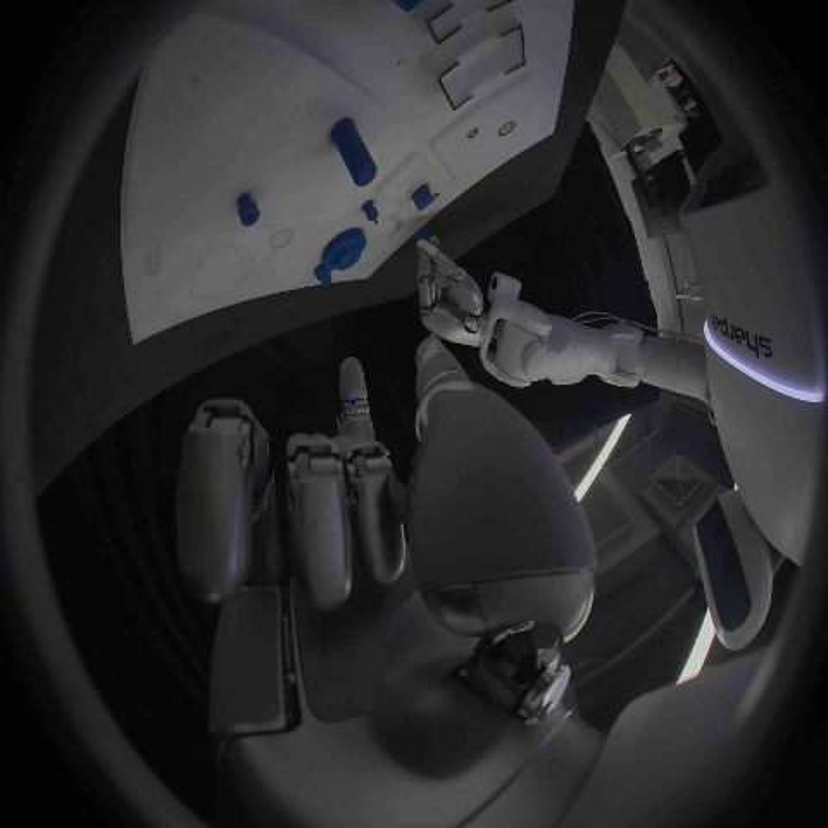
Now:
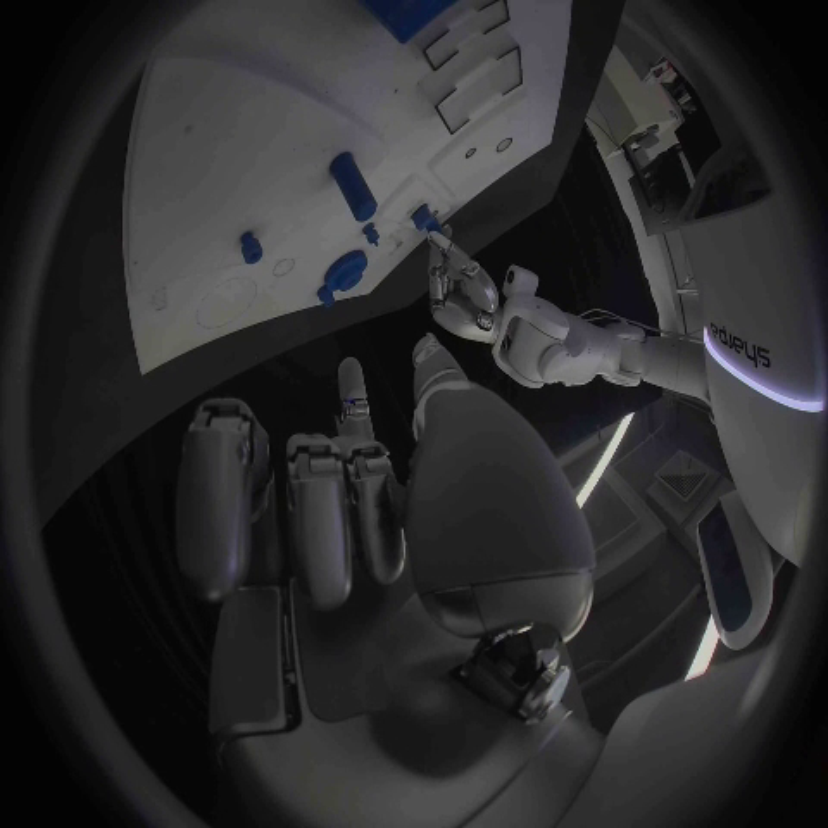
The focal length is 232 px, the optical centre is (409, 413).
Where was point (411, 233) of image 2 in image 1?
[411, 215]
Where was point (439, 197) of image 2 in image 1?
[440, 178]
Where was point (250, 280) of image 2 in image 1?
[247, 250]
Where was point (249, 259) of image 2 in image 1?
[245, 221]
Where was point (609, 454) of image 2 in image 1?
[605, 455]
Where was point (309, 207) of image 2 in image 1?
[309, 174]
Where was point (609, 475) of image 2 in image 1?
[604, 476]
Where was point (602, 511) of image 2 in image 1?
[597, 512]
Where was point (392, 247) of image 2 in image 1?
[392, 228]
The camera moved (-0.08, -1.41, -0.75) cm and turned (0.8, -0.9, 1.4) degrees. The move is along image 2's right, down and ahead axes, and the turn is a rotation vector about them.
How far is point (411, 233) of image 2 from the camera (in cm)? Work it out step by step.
In image 1: (411, 215)
Lens distortion: too large to triangulate
Depth by eye ≈ 30.6 cm
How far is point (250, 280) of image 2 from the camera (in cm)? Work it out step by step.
In image 1: (247, 250)
Lens distortion: too large to triangulate
Depth by eye ≈ 16.9 cm
